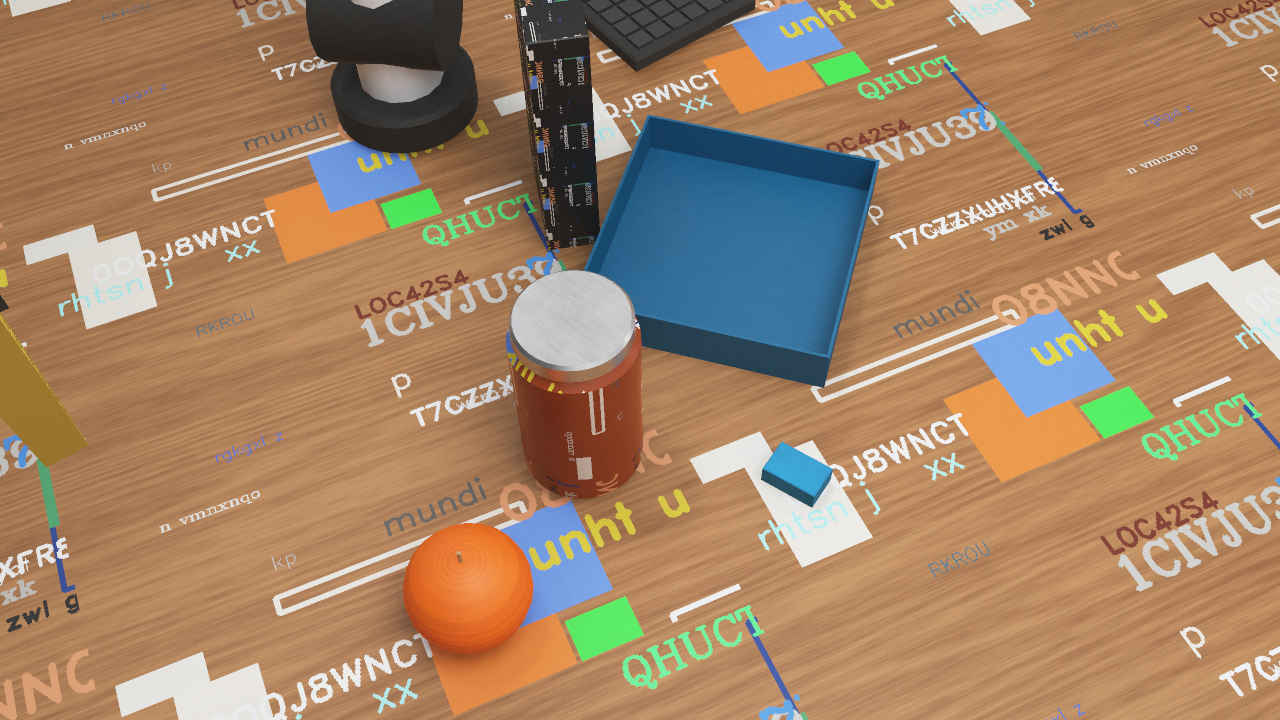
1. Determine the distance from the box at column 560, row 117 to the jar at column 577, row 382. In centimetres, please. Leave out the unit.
21.3
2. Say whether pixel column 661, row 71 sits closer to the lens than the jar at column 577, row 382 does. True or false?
False
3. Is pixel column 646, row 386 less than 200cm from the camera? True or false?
True
